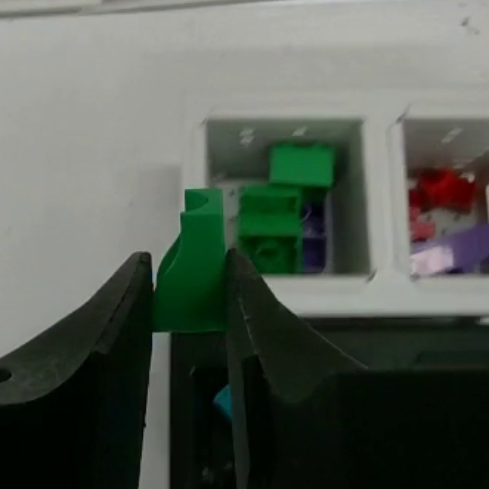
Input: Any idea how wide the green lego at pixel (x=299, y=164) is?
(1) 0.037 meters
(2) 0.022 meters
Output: 2
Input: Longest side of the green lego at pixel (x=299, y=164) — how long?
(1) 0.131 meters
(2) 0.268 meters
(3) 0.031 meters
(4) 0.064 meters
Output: 3
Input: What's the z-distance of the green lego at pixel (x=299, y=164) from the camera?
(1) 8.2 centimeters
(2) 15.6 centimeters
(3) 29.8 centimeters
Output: 3
